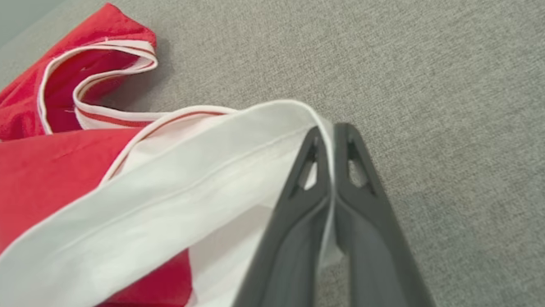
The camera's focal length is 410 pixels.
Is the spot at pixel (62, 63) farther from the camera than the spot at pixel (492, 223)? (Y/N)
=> Y
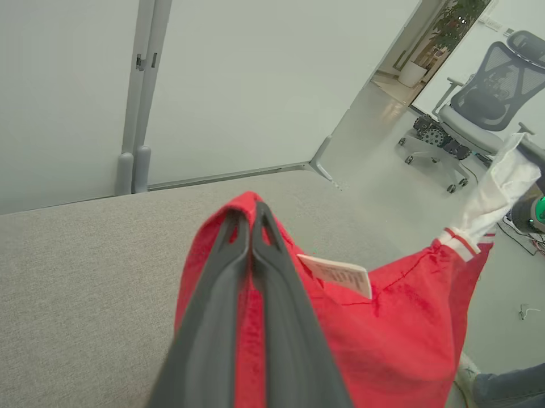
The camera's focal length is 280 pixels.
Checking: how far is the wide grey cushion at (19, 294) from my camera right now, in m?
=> 0.260 m
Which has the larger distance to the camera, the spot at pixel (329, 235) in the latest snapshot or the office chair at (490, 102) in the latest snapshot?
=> The office chair at (490, 102) in the latest snapshot
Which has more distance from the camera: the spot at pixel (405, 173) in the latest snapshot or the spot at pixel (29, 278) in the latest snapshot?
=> The spot at pixel (405, 173) in the latest snapshot
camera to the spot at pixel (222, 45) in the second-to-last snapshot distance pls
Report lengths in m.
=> 0.223 m
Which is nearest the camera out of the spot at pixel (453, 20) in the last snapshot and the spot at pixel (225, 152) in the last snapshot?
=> The spot at pixel (225, 152) in the last snapshot
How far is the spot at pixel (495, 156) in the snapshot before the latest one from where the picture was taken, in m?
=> 0.135 m
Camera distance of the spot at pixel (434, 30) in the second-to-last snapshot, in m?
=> 0.160 m
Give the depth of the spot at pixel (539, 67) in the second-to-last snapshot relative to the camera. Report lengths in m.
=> 0.136 m
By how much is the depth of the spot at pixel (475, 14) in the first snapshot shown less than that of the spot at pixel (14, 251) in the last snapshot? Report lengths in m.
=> 0.133 m
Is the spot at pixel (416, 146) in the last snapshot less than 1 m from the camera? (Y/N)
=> N
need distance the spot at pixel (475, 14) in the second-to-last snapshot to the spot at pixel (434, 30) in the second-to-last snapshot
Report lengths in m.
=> 0.018 m
